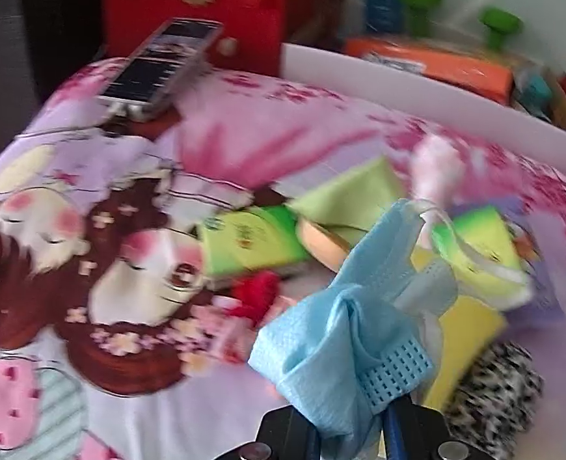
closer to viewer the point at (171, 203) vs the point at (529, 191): The point at (171, 203)
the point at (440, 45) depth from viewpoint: 516 millimeters
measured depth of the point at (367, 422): 90 millimeters
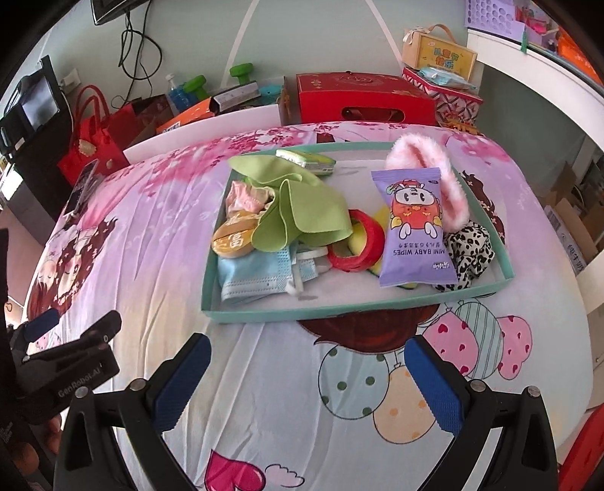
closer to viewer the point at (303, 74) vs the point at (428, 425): The point at (428, 425)
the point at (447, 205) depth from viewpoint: 175 millimeters
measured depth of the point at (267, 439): 131 millimeters
